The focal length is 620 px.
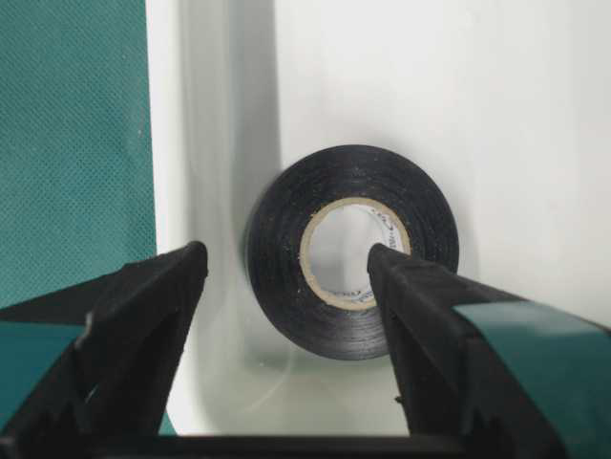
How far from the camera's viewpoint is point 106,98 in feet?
0.69

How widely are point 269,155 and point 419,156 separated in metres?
0.06

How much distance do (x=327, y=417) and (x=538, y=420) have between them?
138 mm

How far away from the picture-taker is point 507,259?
0.23 metres

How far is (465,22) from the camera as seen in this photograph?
22.3 cm

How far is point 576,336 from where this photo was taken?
8.8 cm

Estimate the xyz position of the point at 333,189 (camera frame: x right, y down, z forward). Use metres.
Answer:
(0.010, -0.016, 0.202)

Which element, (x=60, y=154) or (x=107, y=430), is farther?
(x=60, y=154)

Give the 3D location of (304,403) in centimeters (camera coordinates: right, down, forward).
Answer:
(0.1, 5.6, 21.2)

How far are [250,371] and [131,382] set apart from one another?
3.76 inches

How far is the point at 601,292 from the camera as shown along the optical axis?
22.6 cm

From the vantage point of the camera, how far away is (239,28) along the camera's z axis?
214mm

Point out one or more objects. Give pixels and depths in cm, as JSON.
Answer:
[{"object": "white case", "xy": [478, 97], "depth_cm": 22.9}, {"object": "black tape", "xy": [353, 167], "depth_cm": 20.3}]

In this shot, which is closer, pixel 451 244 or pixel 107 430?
pixel 107 430

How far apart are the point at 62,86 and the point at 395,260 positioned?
0.449 feet

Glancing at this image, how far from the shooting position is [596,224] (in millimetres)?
224

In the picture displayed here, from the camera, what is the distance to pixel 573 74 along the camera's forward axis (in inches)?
8.84

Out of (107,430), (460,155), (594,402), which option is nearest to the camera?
(594,402)
